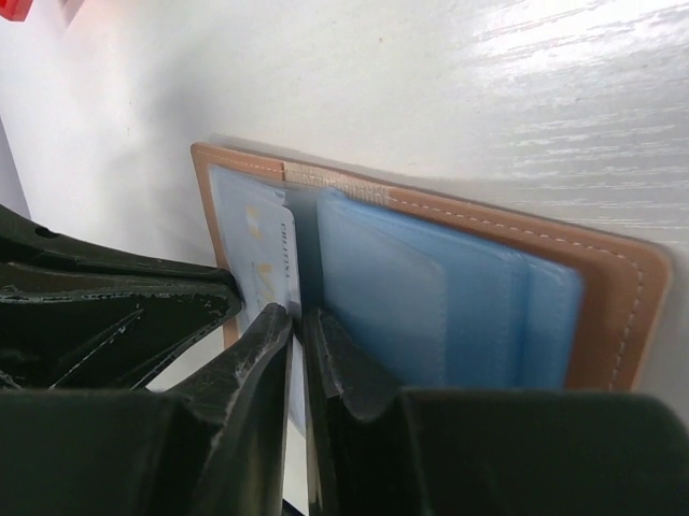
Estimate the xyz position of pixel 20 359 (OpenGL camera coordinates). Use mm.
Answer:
(-116, -37, -157)

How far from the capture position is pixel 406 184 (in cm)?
12.0

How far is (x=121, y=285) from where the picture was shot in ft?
0.546

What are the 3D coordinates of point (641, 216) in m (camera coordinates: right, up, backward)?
(0.051, 0.007, -0.084)

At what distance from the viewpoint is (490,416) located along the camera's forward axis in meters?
0.034

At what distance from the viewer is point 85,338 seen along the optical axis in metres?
0.167

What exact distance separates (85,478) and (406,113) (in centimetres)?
10.3

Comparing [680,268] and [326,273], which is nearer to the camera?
[680,268]

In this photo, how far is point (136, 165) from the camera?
0.259m

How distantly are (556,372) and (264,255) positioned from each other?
0.095m

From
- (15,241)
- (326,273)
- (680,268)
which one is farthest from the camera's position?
(15,241)

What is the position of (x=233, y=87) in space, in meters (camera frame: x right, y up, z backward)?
(-0.041, 0.062, -0.165)

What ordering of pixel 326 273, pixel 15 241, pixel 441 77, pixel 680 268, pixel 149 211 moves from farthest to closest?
pixel 149 211 → pixel 15 241 → pixel 326 273 → pixel 441 77 → pixel 680 268

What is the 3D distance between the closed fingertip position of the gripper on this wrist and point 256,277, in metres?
0.028

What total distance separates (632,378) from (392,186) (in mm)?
66

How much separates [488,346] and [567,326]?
19mm

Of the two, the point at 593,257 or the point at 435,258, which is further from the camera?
the point at 435,258

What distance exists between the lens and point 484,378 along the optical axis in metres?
0.111

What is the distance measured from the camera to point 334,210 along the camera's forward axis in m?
0.134

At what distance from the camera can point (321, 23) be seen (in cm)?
12.5

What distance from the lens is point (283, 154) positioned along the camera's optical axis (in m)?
0.154

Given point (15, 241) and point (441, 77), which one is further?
point (15, 241)

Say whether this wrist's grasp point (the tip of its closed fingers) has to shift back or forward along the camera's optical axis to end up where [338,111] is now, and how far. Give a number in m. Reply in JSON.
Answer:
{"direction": "back", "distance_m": 0.019}

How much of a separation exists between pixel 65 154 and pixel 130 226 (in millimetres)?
145

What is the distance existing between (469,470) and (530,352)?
7.6 centimetres

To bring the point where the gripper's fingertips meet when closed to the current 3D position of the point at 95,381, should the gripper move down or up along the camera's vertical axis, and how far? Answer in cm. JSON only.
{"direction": "down", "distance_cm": 3.0}

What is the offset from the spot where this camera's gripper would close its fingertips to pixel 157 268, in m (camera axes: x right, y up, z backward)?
(-0.060, 0.014, -0.032)
